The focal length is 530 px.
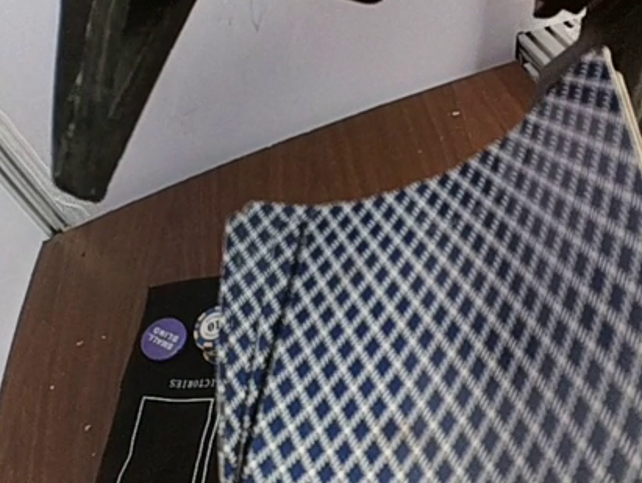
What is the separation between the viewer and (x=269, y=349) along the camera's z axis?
0.265 feet

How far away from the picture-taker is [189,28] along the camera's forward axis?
1.878ft

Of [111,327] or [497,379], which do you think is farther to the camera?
[111,327]

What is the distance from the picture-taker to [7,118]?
64.0 cm

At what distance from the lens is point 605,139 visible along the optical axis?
0.061 meters

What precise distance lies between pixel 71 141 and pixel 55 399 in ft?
1.657

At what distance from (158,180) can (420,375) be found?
0.702m

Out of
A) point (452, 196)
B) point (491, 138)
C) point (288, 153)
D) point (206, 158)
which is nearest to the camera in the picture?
point (452, 196)

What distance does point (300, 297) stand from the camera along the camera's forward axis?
84 millimetres

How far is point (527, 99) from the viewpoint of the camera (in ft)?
1.762

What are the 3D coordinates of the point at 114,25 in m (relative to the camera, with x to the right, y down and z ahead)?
(-0.036, -0.037, 0.081)

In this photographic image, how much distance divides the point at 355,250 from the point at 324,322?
14mm

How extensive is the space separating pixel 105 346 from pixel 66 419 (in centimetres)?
8.9

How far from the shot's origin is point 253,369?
7.9 centimetres

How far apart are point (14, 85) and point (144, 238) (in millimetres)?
285

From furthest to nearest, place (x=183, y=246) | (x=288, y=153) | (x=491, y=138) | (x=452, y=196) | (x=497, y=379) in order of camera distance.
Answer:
(x=288, y=153) > (x=183, y=246) > (x=491, y=138) > (x=452, y=196) > (x=497, y=379)

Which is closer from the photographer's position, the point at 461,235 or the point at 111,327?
the point at 461,235

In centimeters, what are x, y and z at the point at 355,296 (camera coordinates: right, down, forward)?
(0.5, 0.8, 8.0)

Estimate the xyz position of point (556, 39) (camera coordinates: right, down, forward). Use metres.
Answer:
(0.301, -0.259, 0.594)

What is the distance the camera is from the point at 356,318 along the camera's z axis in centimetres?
7.7

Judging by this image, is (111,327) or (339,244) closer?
(339,244)

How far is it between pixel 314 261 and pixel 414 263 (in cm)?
1.9

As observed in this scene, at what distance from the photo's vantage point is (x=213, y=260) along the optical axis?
0.541 metres
